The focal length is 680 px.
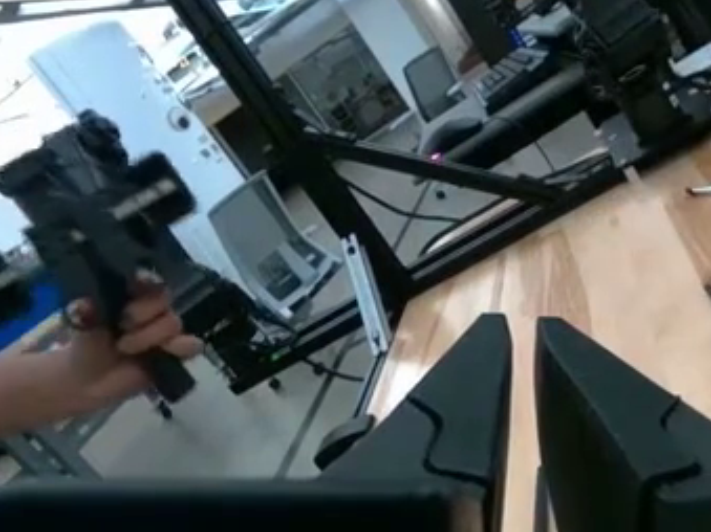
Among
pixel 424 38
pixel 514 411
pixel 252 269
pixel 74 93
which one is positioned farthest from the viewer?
pixel 424 38

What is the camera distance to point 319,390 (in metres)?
3.380

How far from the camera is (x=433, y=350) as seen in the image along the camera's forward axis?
66.9 cm

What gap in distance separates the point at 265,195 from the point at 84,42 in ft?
4.226

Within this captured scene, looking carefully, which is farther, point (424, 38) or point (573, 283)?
point (424, 38)

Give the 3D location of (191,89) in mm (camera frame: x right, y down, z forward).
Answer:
(-1004, -1114, 4410)

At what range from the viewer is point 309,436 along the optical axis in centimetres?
299.6

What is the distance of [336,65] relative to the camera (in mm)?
5305

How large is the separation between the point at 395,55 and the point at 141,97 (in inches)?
89.09

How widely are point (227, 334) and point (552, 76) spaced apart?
70.9 centimetres

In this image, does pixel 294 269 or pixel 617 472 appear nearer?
pixel 617 472

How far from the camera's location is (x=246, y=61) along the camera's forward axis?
768mm

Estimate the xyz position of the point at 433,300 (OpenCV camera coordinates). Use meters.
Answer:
(0.092, 0.040, 0.789)

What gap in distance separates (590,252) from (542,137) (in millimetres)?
547

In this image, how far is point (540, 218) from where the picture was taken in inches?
30.15

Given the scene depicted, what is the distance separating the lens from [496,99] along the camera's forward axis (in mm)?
1210

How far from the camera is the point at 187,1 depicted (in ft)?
2.449

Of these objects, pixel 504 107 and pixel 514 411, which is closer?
pixel 514 411

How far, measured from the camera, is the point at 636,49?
0.646 m

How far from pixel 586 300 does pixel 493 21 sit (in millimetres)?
4539

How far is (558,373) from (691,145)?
69.5cm

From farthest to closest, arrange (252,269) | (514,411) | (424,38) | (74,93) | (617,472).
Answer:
(424,38) > (74,93) > (252,269) > (514,411) > (617,472)

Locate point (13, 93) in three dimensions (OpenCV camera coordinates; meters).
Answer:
(-2.090, -1.081, 4.516)
